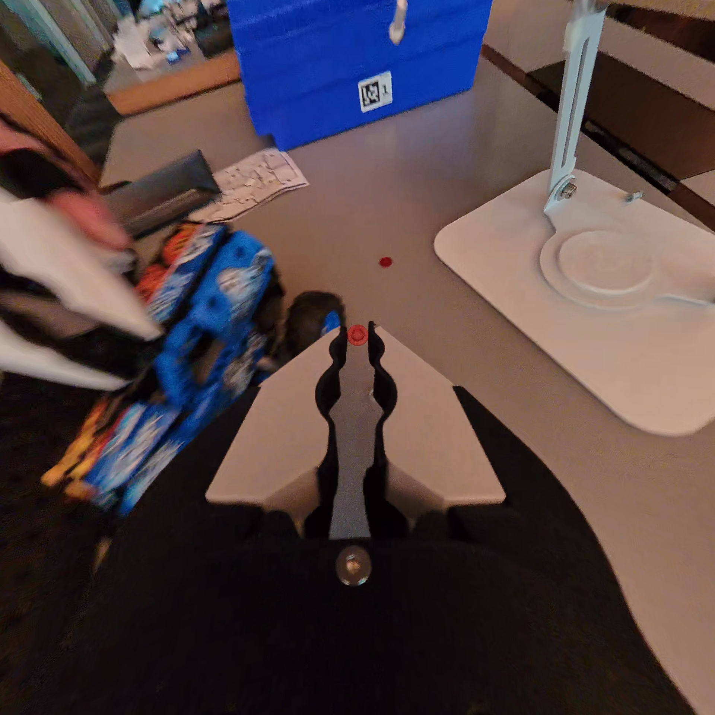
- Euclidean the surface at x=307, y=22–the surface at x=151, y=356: 56.8 centimetres
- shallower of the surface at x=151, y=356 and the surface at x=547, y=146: The surface at x=151, y=356
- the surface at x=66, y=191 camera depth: 13.5 centimetres
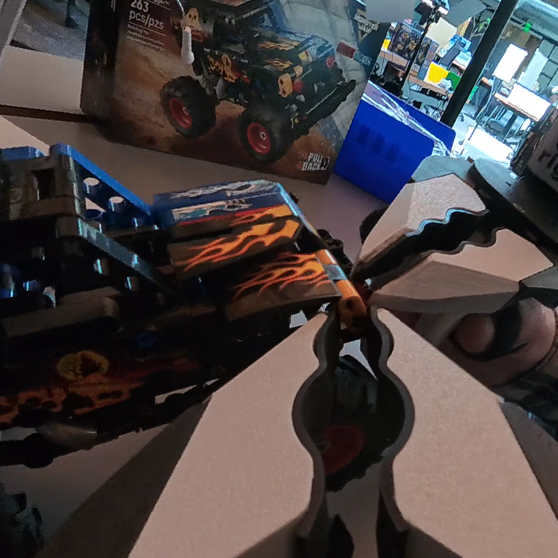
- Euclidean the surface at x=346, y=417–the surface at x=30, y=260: 9.3 centimetres
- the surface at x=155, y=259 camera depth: 14.8 centimetres
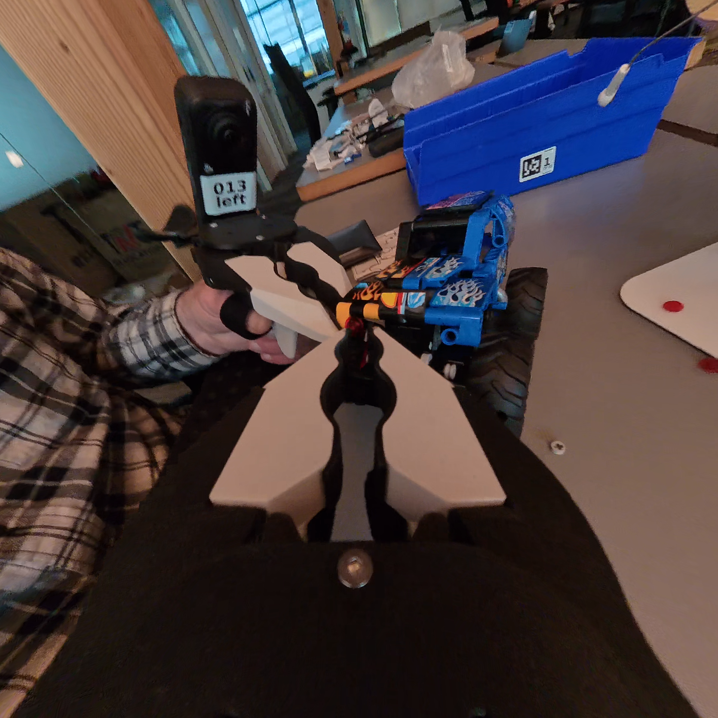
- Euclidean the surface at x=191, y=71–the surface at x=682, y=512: 515.0 centimetres
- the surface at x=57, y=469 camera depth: 22.0 centimetres
